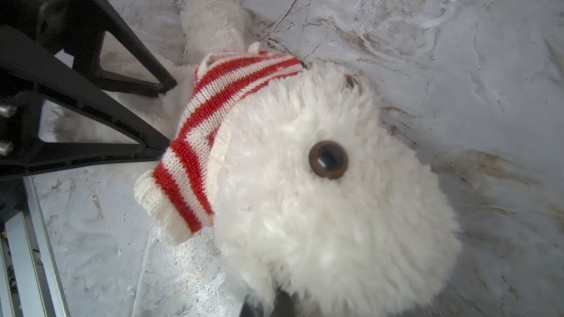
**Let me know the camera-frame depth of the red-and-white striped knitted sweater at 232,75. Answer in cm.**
Around 13.2cm

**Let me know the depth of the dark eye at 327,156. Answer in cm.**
Around 8.8cm

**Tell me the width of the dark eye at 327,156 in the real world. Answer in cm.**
Around 1.5cm

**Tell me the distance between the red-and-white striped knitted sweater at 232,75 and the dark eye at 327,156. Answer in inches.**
Around 2.9in

